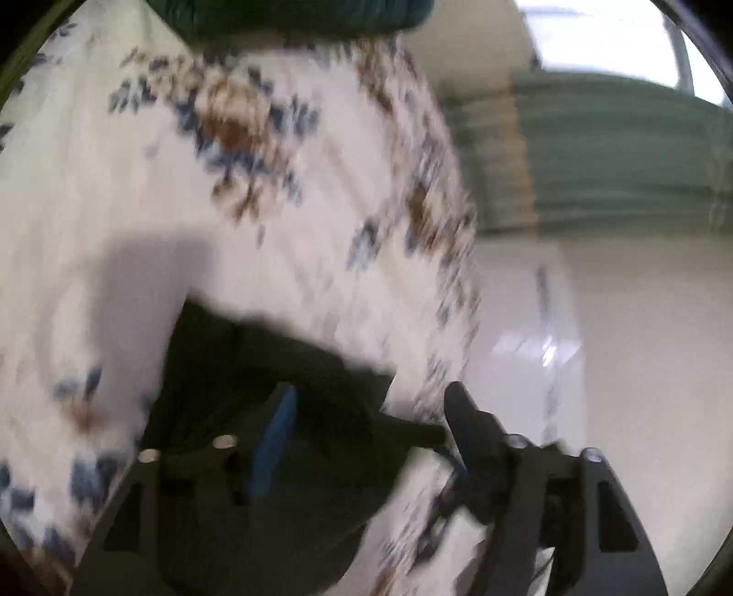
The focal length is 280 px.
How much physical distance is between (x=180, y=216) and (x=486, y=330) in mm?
1102

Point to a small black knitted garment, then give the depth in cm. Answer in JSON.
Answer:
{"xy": [275, 366], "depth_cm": 21.0}

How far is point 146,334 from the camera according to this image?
0.134 m

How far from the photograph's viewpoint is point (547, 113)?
0.796 meters

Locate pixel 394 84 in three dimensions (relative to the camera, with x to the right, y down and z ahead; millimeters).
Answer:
(57, -498, 467)

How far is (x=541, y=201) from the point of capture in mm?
1156

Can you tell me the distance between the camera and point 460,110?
0.937 m

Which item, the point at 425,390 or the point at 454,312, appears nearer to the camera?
the point at 425,390

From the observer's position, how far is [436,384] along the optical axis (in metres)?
0.584

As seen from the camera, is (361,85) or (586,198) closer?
(361,85)

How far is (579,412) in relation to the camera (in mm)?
764

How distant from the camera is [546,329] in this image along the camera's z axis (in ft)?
3.238

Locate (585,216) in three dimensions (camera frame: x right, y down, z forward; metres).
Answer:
(1.158, -0.504, 1.106)

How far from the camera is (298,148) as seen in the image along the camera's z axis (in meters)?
0.252

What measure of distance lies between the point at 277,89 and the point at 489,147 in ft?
3.878

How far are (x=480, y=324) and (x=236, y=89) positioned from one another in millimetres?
1116

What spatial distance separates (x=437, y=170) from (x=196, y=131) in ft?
2.220

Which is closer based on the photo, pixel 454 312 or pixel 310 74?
pixel 310 74

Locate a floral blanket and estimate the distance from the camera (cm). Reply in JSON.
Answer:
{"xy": [229, 183], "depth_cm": 18.7}
